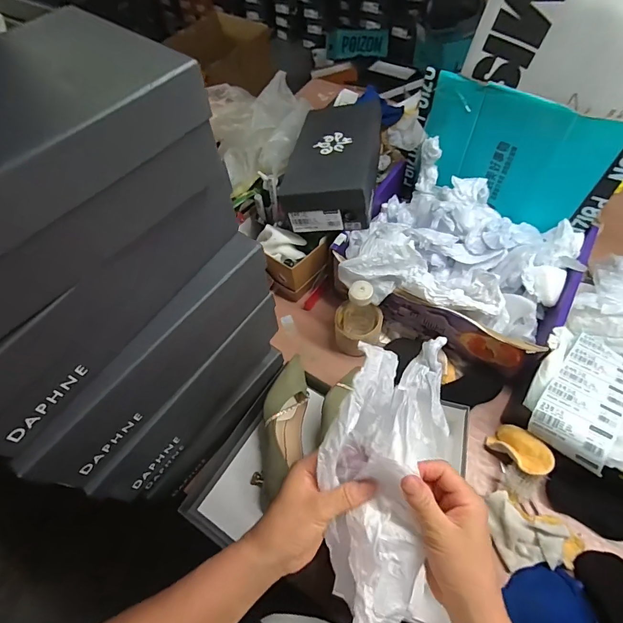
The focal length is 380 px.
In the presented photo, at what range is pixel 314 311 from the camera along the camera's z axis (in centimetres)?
84.2

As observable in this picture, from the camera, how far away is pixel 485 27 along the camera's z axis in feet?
1.870

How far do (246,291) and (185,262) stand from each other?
0.282ft

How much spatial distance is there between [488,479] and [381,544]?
1.229 feet

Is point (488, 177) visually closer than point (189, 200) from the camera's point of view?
No

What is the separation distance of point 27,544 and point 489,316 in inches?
54.27

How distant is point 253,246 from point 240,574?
1.025 ft

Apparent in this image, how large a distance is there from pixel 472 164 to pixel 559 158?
5.70 inches

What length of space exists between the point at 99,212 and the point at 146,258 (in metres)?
0.074

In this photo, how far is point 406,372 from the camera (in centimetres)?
62.4

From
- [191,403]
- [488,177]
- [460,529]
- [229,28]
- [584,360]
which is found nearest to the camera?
[460,529]

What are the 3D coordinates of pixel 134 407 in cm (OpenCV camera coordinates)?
(-18.0, 9.7, 38.9)

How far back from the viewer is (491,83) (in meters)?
0.614

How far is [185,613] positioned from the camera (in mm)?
311

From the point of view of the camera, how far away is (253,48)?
1839 mm

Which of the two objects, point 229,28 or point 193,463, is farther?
point 229,28

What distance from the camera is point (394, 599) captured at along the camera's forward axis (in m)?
0.328

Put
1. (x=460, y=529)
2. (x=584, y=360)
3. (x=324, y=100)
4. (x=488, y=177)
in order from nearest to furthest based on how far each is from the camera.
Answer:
(x=460, y=529) < (x=584, y=360) < (x=488, y=177) < (x=324, y=100)

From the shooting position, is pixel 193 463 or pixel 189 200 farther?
pixel 193 463

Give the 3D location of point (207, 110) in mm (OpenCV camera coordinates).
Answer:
(-78, -150, 286)

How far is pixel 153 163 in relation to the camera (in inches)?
10.82

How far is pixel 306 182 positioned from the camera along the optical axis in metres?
0.697

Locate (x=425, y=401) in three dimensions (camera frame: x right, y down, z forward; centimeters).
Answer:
(18.0, 14.1, 60.4)
